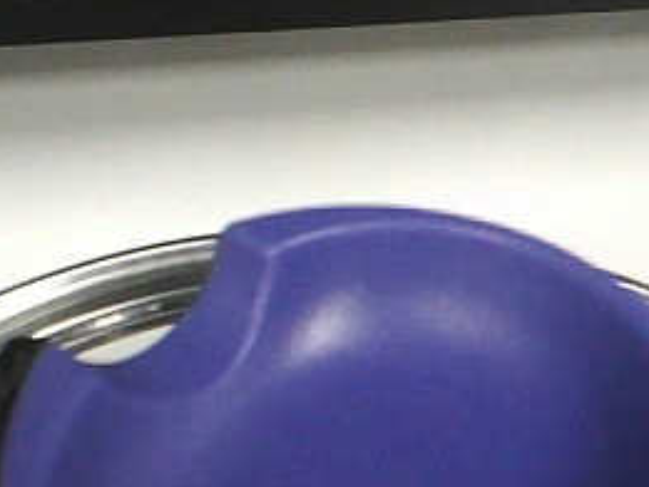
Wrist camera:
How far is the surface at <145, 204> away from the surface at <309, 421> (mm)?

313mm.

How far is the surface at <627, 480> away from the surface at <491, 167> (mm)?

349mm.

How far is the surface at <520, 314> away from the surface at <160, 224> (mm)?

313mm.

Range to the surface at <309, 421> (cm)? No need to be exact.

11cm.

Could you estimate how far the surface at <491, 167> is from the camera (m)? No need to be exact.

0.45m.

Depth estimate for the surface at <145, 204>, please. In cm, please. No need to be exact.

42cm.

